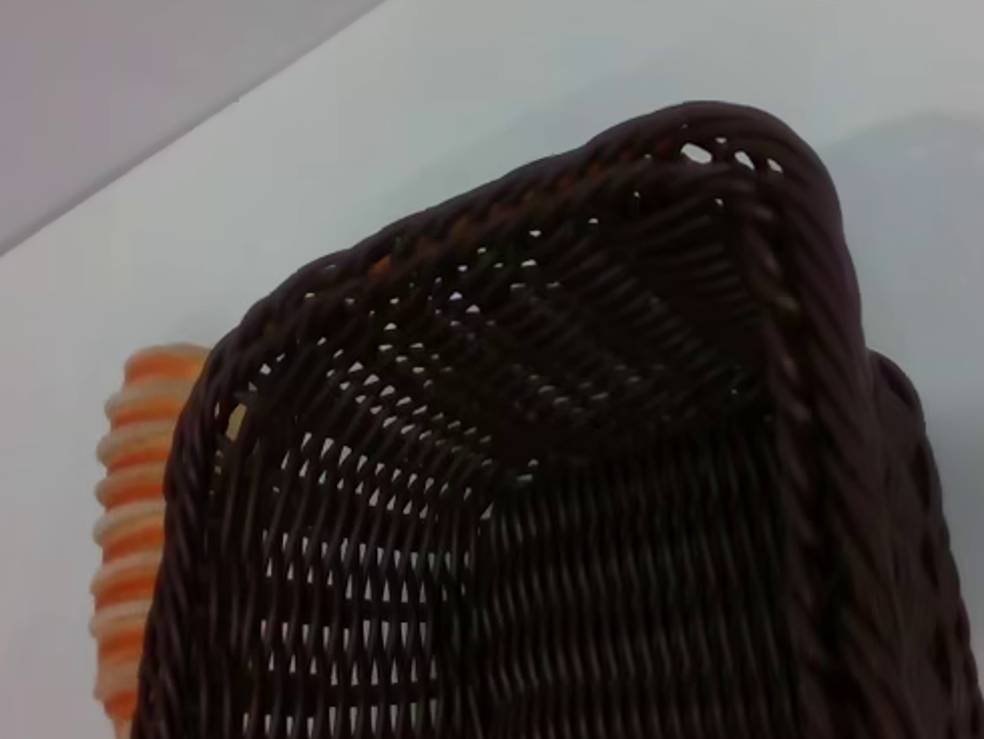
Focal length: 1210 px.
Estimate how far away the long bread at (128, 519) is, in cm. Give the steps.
True size ≈ 12.3 cm
Edge pixels: (94, 686), (164, 346)
Size in the image = sqrt((164 - 94)^2 + (686 - 346)^2) = 347 px
Depth = focal length * true size / size in the image = 1210 * 12.3 / 347 = 42.9 cm
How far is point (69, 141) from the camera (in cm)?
54.5
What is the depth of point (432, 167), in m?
0.430
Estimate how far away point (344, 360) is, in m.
0.296
